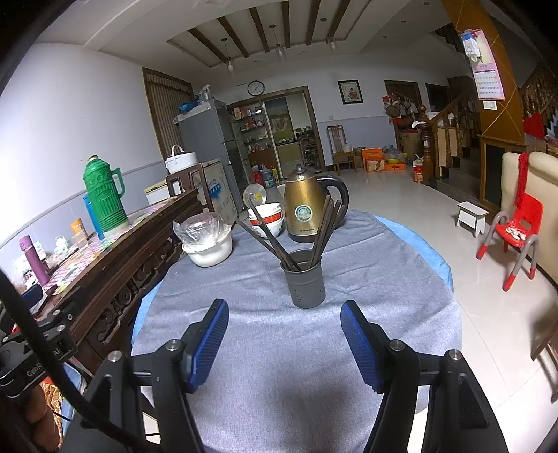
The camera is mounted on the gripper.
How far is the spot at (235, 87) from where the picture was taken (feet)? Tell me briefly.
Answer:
Roughly 12.0 feet from the viewpoint.
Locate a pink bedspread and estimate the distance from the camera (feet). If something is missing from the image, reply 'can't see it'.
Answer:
can't see it
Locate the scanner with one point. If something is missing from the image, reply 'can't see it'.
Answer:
can't see it
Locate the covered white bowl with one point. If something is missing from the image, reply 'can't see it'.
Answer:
(208, 240)
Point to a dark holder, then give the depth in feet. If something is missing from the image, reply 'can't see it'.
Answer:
(304, 279), 1.3 feet
